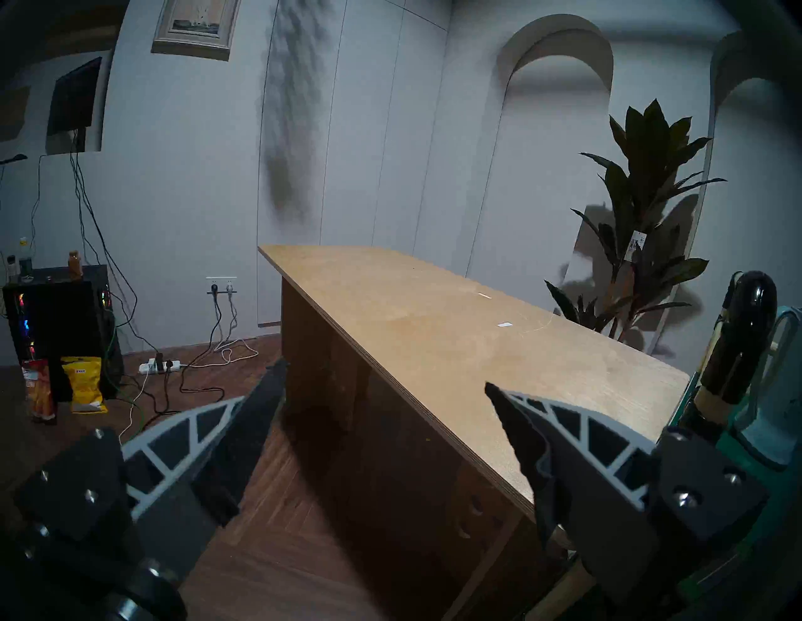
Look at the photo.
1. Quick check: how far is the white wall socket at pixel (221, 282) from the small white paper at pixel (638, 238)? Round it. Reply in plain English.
I get 84 in.
